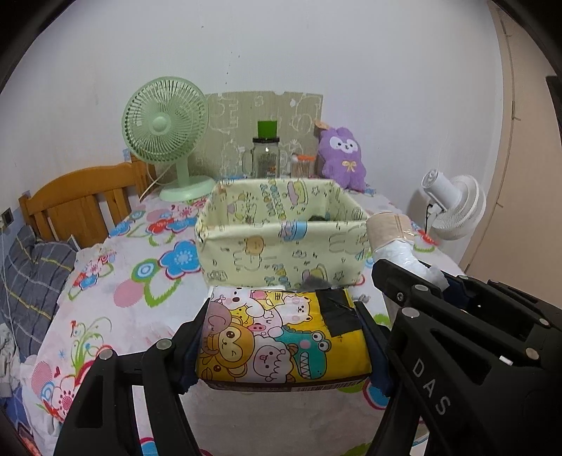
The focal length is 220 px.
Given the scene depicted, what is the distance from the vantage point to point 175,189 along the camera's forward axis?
523 millimetres

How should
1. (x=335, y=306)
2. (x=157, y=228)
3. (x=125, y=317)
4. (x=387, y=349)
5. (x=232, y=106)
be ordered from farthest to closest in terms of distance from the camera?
(x=232, y=106) > (x=157, y=228) > (x=125, y=317) > (x=335, y=306) > (x=387, y=349)

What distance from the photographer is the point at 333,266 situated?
25.0 centimetres

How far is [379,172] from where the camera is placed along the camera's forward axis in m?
0.724

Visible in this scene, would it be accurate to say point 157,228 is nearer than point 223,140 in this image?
Yes

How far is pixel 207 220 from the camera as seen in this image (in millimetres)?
235

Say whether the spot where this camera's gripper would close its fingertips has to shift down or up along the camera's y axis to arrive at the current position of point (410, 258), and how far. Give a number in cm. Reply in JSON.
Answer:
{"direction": "up", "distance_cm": 2.7}

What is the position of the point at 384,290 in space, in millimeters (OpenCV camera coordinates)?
(56, 25, 109)

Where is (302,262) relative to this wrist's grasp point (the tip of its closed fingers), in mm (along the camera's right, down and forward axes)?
(22, -15, 110)

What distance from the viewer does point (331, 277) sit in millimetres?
259

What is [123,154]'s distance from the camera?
0.543 metres

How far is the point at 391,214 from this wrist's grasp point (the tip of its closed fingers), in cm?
10.0

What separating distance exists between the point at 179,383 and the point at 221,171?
686 mm

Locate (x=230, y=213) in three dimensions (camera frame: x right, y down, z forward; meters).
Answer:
(-0.087, -0.053, 0.348)

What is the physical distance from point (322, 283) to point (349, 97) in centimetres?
63.9

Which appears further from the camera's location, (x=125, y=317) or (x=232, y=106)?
(x=232, y=106)

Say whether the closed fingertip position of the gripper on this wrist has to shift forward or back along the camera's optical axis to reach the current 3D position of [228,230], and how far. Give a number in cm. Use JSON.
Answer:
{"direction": "forward", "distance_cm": 7.2}

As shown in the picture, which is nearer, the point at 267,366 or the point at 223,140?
the point at 267,366

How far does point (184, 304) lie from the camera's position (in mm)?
242

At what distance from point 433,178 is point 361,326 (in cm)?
76.5

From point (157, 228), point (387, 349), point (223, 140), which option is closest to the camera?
point (387, 349)

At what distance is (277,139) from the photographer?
1.662 feet

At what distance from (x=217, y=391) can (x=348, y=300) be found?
0.152 m

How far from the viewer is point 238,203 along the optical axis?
1.118 ft

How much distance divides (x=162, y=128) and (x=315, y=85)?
0.469m

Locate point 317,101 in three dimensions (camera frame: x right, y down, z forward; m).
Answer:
(0.108, -0.451, 0.564)

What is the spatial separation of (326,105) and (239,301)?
27.02 inches
